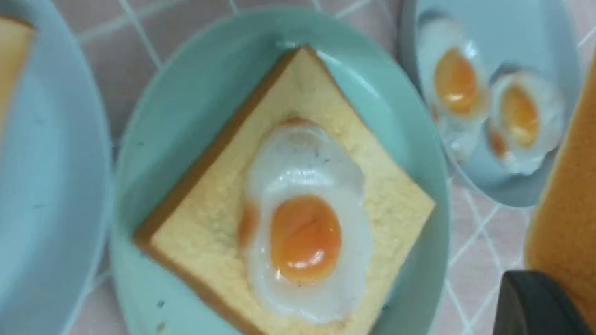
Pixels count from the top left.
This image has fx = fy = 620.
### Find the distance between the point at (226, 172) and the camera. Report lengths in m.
Roughly 0.250 meters.

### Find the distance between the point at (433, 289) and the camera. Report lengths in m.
Roughly 0.332 meters.

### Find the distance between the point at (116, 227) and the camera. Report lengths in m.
Roughly 0.229 meters.

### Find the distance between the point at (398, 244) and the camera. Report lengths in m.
Roughly 0.300 meters.

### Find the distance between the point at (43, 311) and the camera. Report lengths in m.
Roughly 0.203 meters.

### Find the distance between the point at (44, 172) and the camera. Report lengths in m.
Roughly 0.220 meters.

